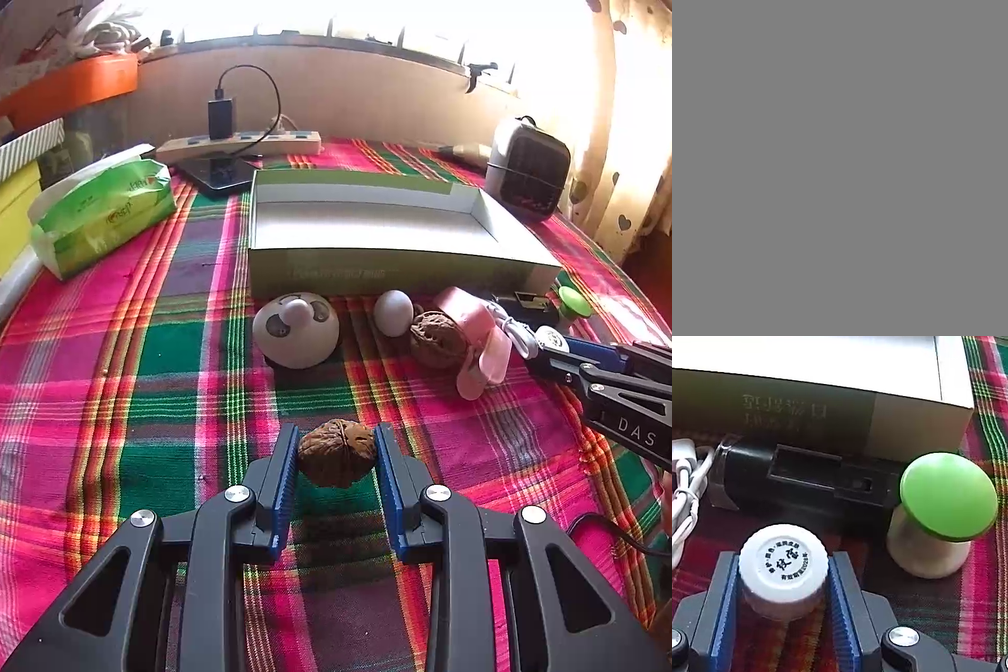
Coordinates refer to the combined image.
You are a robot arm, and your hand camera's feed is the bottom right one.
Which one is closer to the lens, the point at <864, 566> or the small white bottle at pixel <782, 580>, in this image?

the small white bottle at pixel <782, 580>

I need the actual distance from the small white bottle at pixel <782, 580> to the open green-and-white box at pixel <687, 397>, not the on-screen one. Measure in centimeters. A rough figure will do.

9 centimeters

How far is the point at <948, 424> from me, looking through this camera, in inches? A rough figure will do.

6 inches

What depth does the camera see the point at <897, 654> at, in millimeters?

78 millimeters

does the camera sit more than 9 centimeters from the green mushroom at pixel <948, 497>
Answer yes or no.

yes

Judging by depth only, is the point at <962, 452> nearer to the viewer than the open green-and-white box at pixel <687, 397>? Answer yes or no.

no

